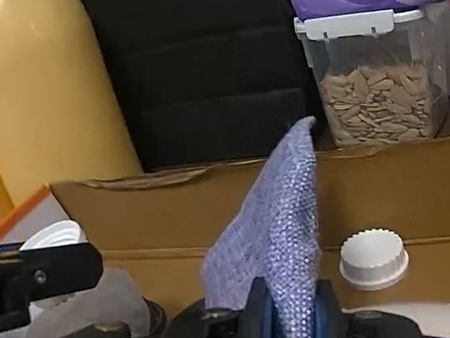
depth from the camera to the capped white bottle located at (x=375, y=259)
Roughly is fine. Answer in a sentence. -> I'd estimate 28 cm.
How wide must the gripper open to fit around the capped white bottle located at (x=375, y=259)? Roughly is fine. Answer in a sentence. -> I'd say 4 cm.
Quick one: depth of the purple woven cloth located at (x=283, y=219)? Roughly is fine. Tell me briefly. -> Roughly 13 cm.
